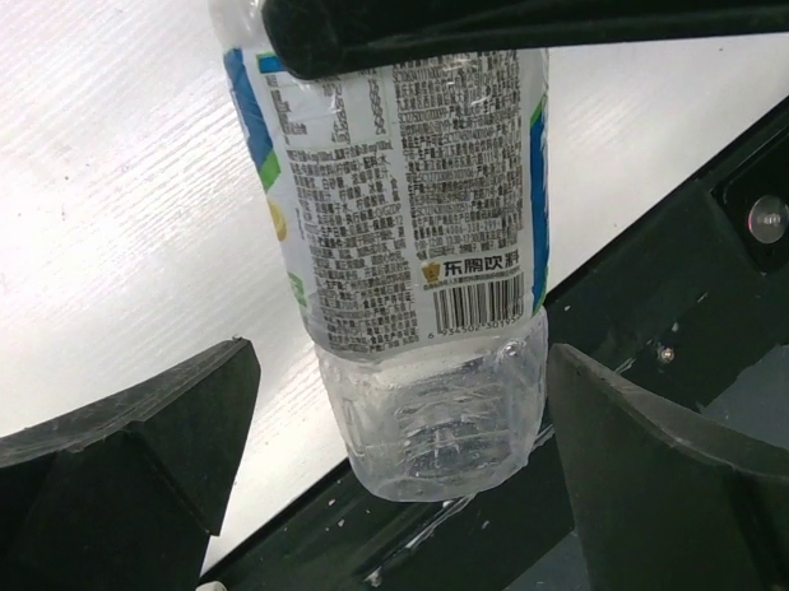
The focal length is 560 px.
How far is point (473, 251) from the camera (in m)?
0.114
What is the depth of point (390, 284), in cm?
11.4
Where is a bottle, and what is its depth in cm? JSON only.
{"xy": [399, 154], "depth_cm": 10.2}
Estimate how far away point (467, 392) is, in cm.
13.5
